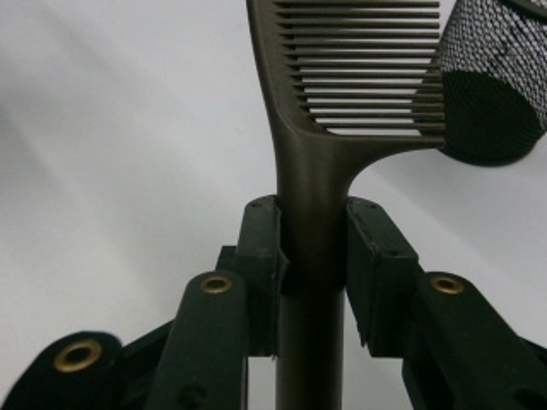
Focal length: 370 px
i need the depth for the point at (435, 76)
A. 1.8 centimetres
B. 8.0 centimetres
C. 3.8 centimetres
B
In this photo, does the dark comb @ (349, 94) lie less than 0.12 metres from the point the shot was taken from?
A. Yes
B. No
A
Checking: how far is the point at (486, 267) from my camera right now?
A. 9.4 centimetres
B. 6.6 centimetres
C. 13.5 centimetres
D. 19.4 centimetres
D
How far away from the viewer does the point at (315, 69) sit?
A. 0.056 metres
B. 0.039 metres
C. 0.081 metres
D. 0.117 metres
C
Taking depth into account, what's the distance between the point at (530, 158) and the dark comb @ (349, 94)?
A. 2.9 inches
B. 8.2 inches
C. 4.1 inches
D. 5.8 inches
B
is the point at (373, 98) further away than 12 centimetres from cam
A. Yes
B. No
B
